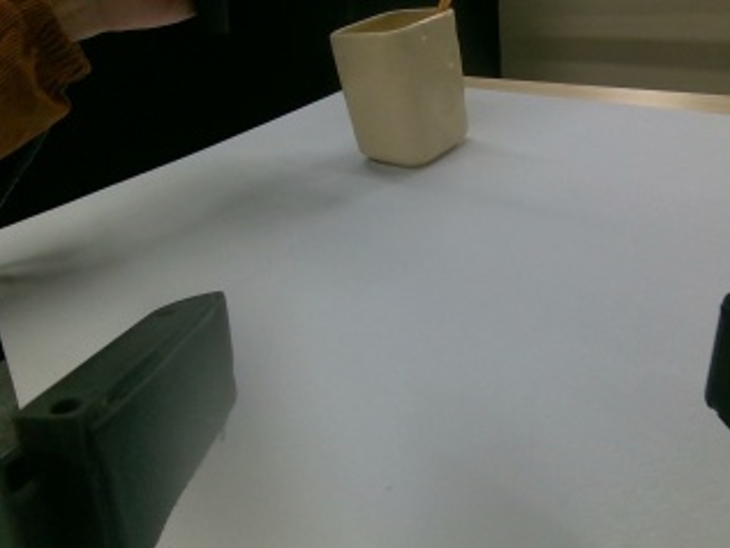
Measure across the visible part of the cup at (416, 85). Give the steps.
Real size: about 10.0 cm
Opposite edges: (344, 101), (462, 76)
Size in the image = sqrt((462 - 344)^2 + (101 - 76)^2) = 121 px
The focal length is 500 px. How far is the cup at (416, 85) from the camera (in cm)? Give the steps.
Depth = focal length * real size / size in the image = 500 * 10.0 / 121 = 41.3 cm
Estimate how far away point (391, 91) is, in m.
0.387
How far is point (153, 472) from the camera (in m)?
0.066
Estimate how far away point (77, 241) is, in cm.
43.6
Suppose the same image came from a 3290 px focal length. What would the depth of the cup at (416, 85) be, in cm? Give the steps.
Depth = focal length * real size / size in the image = 3290 * 10.0 / 121 = 271.9 cm
